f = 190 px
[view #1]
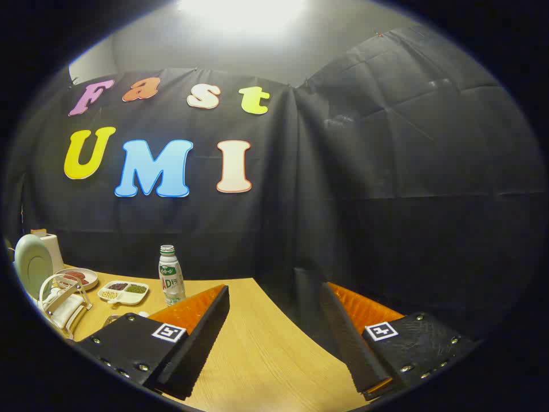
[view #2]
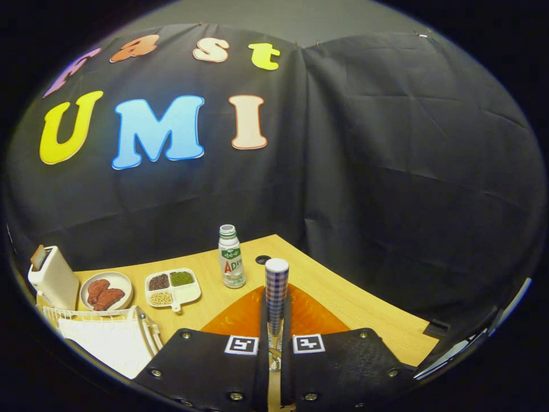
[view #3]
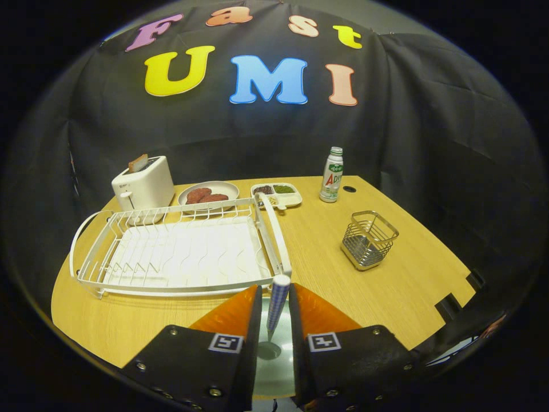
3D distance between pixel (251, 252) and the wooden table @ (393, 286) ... 306 mm
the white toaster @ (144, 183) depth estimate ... 386 mm
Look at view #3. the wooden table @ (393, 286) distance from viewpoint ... 279 mm
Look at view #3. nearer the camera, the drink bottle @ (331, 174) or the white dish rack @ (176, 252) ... The white dish rack
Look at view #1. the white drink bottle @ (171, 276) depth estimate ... 380 mm
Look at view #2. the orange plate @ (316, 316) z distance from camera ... 88 mm
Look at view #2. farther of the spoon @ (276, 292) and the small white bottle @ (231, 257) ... The small white bottle
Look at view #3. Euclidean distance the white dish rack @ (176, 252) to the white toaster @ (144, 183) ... 213 mm
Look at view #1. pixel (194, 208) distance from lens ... 756 mm
